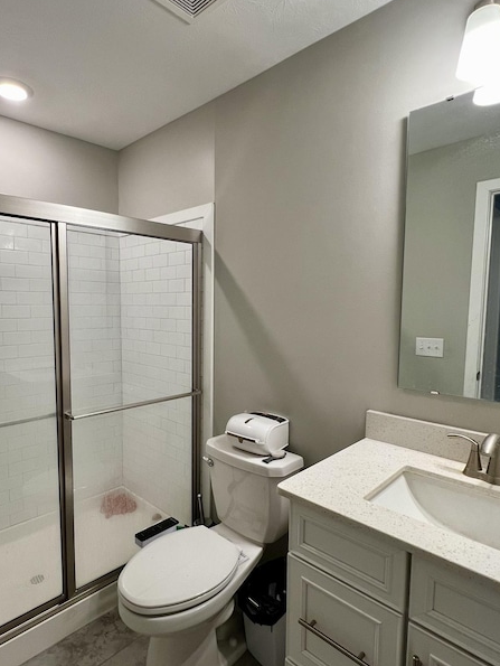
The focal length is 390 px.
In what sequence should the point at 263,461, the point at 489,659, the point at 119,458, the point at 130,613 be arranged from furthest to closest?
the point at 119,458 → the point at 263,461 → the point at 130,613 → the point at 489,659

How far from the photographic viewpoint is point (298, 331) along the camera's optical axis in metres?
1.70

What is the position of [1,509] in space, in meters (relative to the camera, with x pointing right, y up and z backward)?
(-1.33, -0.94, -1.93)

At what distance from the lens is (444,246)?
1318 mm

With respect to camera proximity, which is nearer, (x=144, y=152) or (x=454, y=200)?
(x=454, y=200)

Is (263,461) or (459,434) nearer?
(459,434)

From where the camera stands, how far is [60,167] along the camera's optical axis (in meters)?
2.27

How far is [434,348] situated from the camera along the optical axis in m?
1.35

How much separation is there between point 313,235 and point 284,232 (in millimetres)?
149

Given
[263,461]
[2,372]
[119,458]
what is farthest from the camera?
[119,458]

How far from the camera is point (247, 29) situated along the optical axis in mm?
1483

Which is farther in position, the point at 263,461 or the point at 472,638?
the point at 263,461

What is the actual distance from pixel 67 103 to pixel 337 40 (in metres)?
1.30

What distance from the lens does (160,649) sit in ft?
4.49

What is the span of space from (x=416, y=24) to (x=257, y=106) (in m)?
0.66

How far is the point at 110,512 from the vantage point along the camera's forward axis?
2149 mm

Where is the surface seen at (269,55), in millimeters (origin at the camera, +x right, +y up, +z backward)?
(67, 1140, -1650)

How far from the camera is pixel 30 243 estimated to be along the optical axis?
1.74 metres

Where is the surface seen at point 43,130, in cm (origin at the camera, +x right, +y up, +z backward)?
(-121, 117, -217)

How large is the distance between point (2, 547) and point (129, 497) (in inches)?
27.5

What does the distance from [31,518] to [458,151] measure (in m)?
2.43

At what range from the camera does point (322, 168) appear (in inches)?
62.9

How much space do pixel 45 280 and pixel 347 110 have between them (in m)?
1.41
